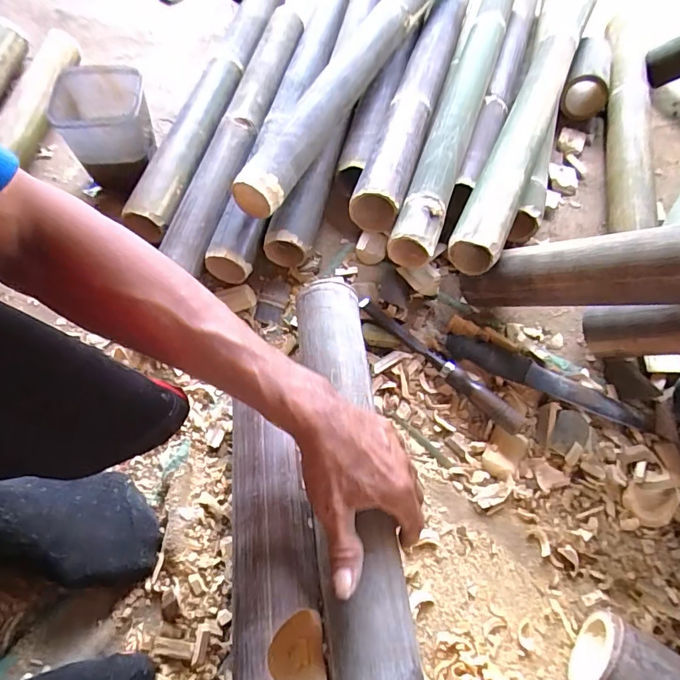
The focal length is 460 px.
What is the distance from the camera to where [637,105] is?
2.449ft

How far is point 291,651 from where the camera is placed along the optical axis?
0.39 m

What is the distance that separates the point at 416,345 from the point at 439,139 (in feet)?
0.87

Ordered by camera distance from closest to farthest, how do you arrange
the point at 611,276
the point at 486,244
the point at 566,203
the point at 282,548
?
the point at 282,548, the point at 611,276, the point at 486,244, the point at 566,203

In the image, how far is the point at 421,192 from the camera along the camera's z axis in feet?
1.81

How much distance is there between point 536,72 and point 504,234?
0.32m

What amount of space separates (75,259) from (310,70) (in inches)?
22.53

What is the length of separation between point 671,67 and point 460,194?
1.672ft

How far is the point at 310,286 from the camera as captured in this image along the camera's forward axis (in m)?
0.52

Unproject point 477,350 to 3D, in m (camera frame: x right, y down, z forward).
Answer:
(0.163, 0.013, 0.561)

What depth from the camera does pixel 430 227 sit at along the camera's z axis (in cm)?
53.2

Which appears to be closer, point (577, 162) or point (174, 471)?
point (174, 471)

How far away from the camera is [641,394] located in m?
0.56

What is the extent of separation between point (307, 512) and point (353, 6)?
0.79m

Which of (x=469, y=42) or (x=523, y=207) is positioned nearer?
(x=523, y=207)

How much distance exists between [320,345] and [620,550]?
0.38 metres

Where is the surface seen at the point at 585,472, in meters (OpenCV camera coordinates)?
(0.270, 0.146, 0.521)

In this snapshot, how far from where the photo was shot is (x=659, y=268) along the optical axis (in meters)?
0.41

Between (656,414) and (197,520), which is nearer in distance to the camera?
(197,520)

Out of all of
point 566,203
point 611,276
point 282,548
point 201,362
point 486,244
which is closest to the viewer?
point 201,362

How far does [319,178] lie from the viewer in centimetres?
64.2

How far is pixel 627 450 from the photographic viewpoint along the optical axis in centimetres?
53.3

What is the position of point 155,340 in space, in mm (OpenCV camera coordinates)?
(-137, 0, 338)
